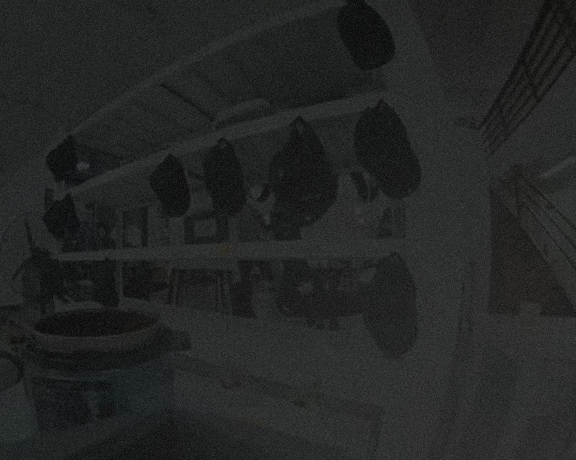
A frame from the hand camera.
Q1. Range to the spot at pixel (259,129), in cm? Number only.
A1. 93.2

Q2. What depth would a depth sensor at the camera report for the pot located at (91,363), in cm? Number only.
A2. 22.8

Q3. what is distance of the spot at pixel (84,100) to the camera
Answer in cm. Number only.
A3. 235.9

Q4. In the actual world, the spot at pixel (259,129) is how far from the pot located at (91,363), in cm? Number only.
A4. 87.1

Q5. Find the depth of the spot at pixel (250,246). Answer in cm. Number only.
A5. 91.0

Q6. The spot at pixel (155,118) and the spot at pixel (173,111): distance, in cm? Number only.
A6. 13.5

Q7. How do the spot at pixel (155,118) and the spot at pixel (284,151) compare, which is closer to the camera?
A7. spot at pixel (284,151)

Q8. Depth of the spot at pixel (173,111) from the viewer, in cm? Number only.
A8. 145.4

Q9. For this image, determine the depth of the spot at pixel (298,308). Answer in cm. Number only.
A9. 179.2

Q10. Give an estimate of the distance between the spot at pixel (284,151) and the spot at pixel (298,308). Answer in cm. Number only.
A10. 121.6

